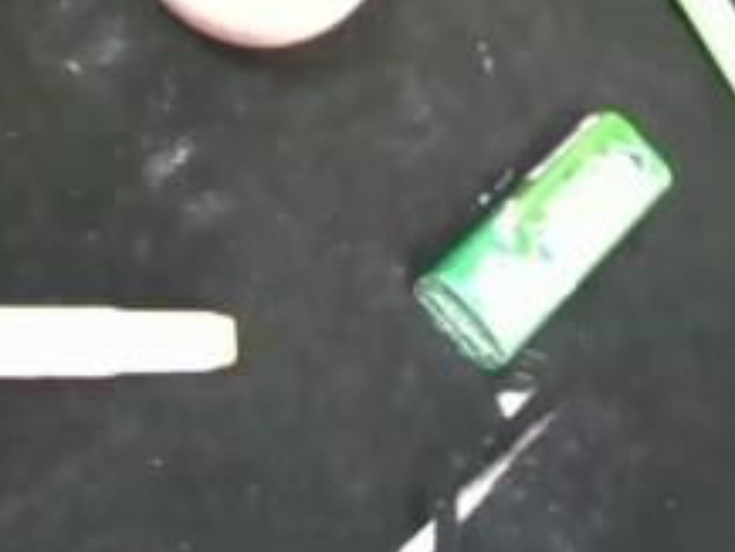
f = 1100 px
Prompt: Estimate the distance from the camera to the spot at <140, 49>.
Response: 29 cm

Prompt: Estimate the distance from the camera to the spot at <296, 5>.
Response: 28 cm

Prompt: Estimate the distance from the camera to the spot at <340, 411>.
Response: 29 cm

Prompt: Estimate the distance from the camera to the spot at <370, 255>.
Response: 30 cm

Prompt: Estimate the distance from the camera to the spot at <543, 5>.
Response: 35 cm

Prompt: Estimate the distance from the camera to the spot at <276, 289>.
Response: 29 cm

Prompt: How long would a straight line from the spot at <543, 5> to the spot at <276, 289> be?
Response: 13 cm

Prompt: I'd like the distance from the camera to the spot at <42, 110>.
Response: 28 cm

